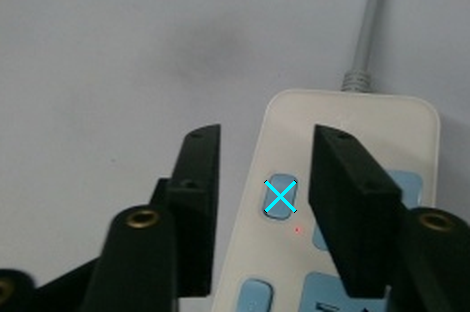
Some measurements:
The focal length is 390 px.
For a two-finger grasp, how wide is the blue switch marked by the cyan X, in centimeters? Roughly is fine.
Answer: roughly 1 centimeter
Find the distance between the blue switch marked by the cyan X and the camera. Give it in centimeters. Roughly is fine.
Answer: roughly 15 centimeters
